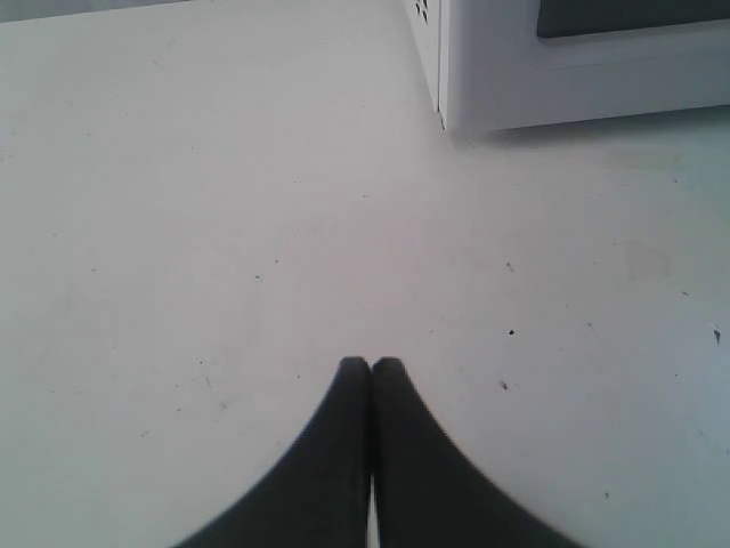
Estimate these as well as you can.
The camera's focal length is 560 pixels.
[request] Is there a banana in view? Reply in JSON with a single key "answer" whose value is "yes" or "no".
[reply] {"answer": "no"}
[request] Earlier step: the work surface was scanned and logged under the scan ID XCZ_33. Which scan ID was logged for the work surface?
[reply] XCZ_33
[request] I'd like the distance from the camera to the table @ (170, 170). (in inches) Number only.
[reply] 17.1
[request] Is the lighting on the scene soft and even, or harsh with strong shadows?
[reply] Soft and even
[request] How far off is the spot at pixel (149, 438) from whoever took this picture in inches? Number only.
[reply] 10.4
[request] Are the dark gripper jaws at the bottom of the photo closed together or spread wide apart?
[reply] Closed together
